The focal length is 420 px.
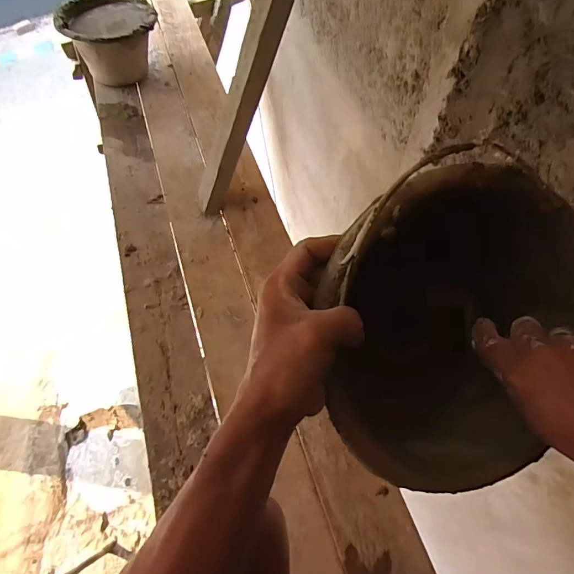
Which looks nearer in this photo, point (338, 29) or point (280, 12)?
point (280, 12)

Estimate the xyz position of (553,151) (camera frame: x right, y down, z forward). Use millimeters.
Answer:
(368, -189, 565)

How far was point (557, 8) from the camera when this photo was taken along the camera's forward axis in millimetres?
490

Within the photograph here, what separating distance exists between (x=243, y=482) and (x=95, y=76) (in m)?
1.238

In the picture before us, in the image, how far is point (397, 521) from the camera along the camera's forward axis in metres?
0.612

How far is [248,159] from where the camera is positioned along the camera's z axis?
38.58 inches

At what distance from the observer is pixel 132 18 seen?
107.9 cm

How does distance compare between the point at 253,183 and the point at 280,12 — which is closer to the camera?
the point at 280,12

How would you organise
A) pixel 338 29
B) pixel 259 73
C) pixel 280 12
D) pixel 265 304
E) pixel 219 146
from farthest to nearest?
pixel 338 29 > pixel 219 146 > pixel 259 73 > pixel 280 12 > pixel 265 304

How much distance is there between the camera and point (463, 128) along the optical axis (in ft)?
2.386

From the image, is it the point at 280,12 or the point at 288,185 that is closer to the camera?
the point at 280,12

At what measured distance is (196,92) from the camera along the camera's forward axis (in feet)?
3.711

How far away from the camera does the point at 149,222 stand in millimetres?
910

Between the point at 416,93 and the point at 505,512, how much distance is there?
101.6cm

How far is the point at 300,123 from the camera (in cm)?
157.6

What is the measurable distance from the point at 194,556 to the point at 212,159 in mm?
728

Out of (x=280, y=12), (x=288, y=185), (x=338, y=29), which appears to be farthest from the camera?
(x=288, y=185)

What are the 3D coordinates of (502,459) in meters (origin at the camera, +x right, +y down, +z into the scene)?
(0.177, 0.141, 0.344)

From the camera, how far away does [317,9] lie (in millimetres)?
1113

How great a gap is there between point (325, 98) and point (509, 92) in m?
0.766

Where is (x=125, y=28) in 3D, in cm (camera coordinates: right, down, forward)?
(-41.5, -66.3, 105.0)

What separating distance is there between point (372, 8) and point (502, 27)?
40.1 cm

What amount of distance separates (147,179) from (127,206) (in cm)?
10.3
